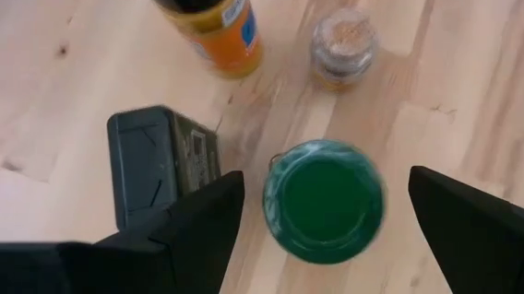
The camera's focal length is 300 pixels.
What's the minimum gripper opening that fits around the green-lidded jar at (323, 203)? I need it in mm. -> 45 millimeters
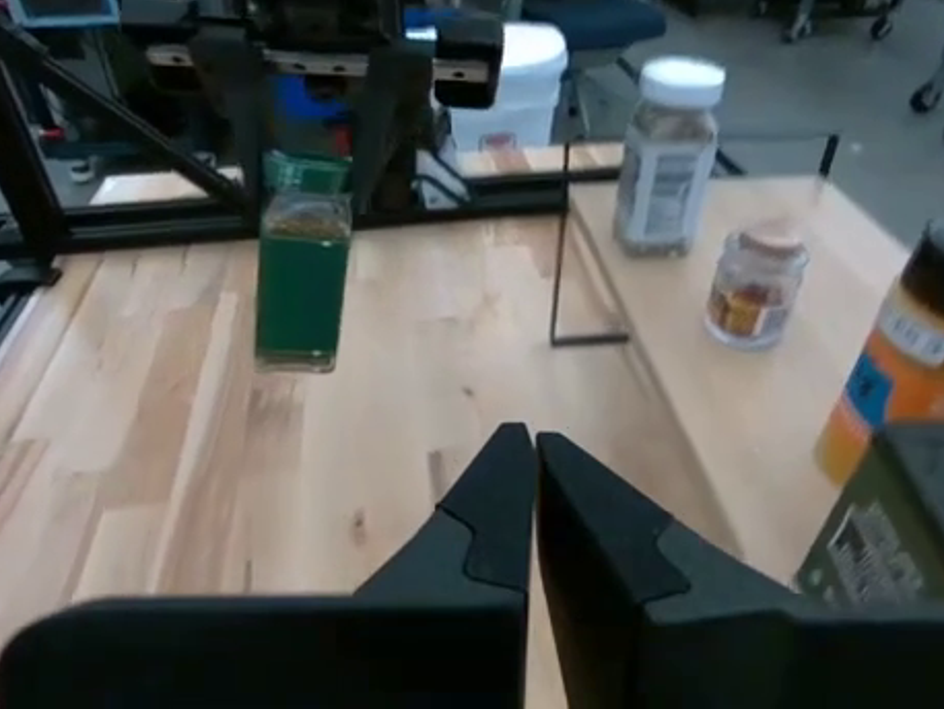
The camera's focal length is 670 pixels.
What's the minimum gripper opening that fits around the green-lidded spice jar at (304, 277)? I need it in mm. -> 42 millimeters
